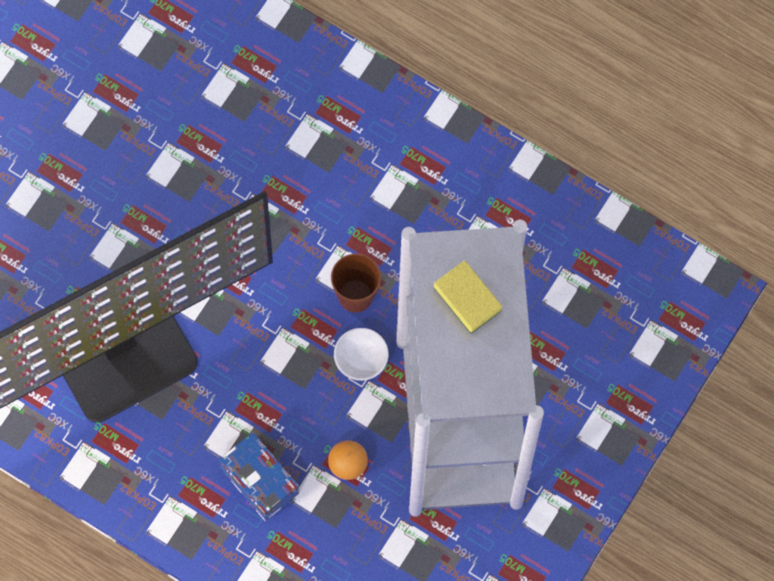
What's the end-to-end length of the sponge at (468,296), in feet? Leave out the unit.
0.3

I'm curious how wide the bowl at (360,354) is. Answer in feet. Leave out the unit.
0.3

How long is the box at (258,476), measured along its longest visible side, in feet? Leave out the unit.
0.4

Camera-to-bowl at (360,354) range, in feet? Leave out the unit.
17.8

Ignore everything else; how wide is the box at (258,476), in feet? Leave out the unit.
0.3

